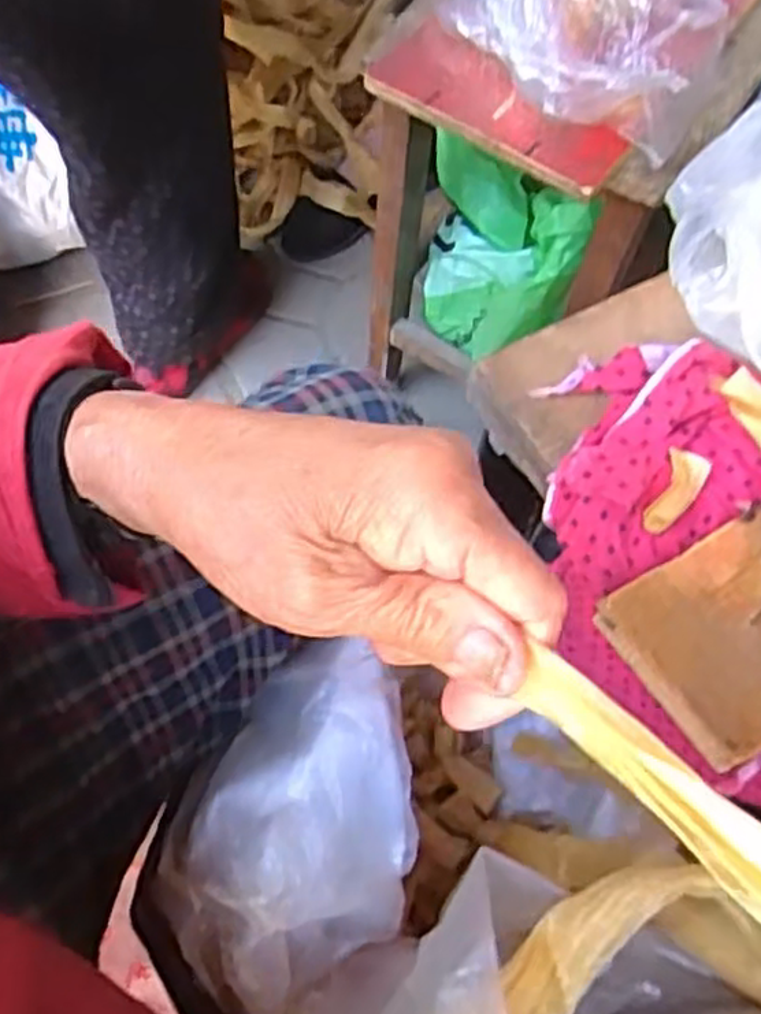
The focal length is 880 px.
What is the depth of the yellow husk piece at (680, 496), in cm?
39.8
